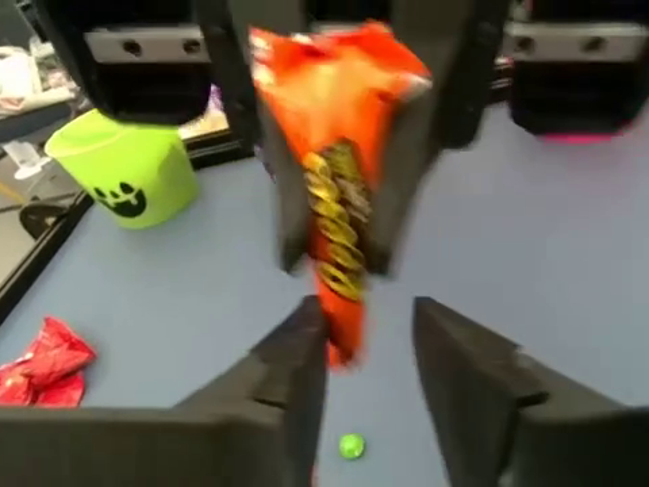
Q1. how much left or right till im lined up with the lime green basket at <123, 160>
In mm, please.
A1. 235 millimeters to the left

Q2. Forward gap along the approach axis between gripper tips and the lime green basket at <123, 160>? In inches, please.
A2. 14.6 inches

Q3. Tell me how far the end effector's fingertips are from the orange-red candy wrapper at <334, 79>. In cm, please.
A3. 5.8 centimeters

